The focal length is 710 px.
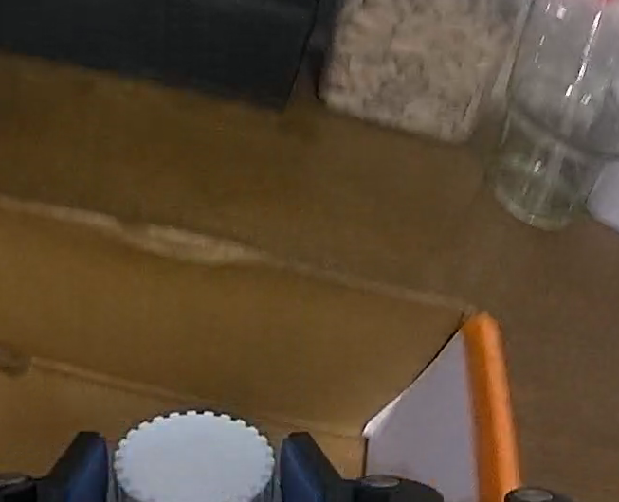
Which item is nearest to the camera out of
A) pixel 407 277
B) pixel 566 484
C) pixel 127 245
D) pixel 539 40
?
pixel 127 245

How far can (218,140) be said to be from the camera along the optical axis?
1.227 ft

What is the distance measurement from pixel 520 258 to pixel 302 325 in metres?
0.191

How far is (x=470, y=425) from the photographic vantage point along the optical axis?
17.4 cm

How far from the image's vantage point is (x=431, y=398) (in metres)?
0.201

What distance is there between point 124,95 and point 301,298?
0.783 feet

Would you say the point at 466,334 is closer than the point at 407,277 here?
Yes

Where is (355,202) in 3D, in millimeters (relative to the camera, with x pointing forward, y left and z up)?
(362, -24, 25)

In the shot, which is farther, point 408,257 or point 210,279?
point 408,257

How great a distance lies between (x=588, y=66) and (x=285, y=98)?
0.179 m

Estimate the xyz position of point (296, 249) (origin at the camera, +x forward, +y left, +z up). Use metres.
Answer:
(0.322, 0.006, 0.001)

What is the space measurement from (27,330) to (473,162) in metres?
0.287

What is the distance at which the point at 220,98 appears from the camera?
0.406 metres

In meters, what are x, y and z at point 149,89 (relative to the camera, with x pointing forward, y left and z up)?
(0.397, 0.091, 0.095)

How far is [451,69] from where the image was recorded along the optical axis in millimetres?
391

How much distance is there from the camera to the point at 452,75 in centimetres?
39.2

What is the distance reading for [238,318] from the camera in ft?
0.675

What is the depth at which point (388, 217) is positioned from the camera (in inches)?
14.11

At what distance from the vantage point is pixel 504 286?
0.336 m

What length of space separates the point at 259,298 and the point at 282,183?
0.167 m

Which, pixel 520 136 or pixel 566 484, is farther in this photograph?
pixel 520 136

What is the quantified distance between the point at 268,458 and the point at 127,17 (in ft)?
1.030

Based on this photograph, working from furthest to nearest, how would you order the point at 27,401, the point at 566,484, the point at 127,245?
the point at 566,484, the point at 27,401, the point at 127,245
